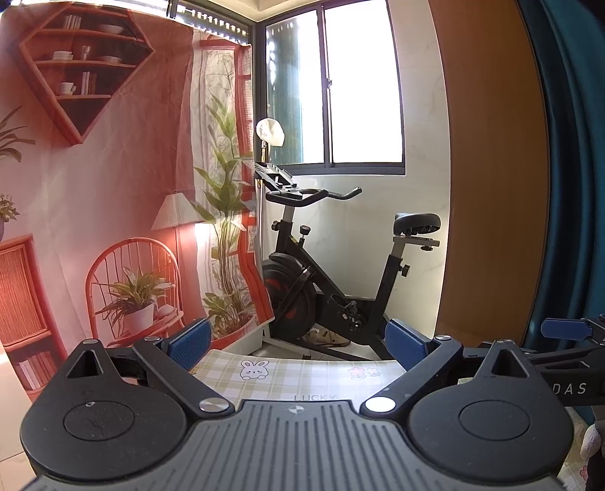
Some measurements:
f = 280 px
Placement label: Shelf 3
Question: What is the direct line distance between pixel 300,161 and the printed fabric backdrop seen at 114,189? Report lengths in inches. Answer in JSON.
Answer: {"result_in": 49.9}

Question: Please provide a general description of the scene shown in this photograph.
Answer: The photograph shows the corner of a room, where a stationary exercise bike stands beneath a window. A reddish sheet printed with a home interior hangs on the left, while a brown panel and a blue curtain are on the right. Dark gripper parts with blue pads occupy the foreground, in front of a surface with a checked covering.

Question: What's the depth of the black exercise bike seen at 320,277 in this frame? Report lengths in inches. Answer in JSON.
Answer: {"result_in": 53.9}

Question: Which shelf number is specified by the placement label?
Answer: The placement label specifies shelf 3.

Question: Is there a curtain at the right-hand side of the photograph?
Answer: Yes, there is.

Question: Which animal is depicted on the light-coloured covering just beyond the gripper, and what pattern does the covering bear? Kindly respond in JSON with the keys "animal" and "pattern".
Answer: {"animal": "rabbit", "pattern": "checked"}

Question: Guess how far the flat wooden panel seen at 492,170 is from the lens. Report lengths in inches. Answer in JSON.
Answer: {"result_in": 24.0}

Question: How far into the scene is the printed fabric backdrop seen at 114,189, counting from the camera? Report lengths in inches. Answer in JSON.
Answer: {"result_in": 28.8}

